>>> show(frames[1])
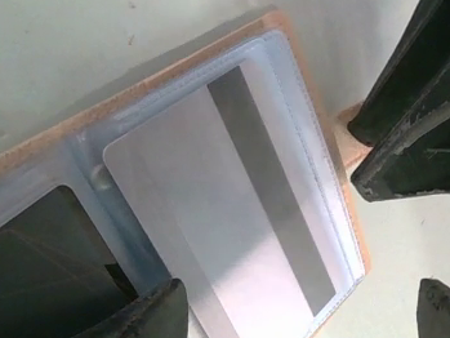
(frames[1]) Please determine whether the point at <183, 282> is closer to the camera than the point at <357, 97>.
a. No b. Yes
b
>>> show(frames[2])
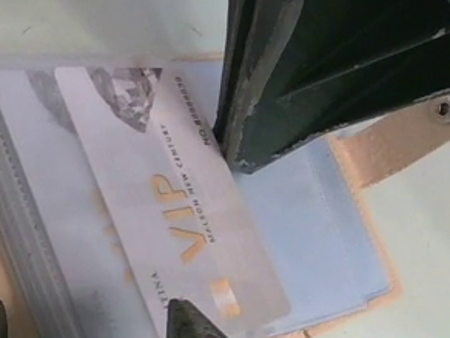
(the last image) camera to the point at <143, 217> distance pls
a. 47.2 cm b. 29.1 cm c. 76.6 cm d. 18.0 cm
d
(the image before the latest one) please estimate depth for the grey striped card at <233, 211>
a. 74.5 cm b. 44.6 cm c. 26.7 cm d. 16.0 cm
d
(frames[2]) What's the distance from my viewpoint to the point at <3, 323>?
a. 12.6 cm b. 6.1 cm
a
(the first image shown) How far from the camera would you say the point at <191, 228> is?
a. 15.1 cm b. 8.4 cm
a
